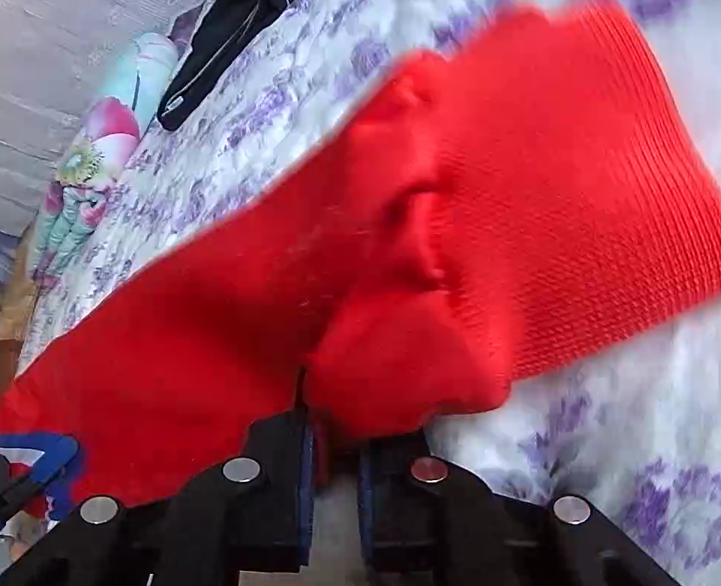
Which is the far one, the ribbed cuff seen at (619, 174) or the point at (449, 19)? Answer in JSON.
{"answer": "point at (449, 19)"}
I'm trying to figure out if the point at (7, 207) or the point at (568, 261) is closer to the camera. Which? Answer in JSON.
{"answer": "point at (568, 261)"}
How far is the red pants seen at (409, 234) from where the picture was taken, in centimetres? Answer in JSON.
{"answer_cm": 8.9}
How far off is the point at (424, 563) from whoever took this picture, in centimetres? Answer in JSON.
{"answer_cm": 6.6}
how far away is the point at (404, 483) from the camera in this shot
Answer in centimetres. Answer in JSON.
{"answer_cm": 7.7}
